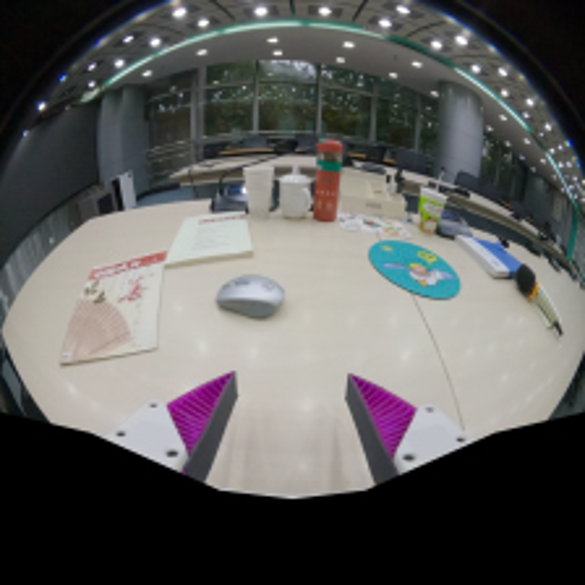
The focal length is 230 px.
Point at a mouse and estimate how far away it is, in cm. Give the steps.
Location: (252, 296)
Endpoints: (245, 315), (257, 275)
Size in the image = √((257 - 245)² + (315 - 275)²) = 42 px
Physical size ≈ 5.8 cm
Depth = focal length × physical size / size in the image = 230 × 5.8 / 42 = 31.8 cm
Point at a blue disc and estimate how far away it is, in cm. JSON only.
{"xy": [416, 270], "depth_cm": 42.2}
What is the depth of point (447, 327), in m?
0.299
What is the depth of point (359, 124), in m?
3.997
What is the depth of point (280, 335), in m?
0.288
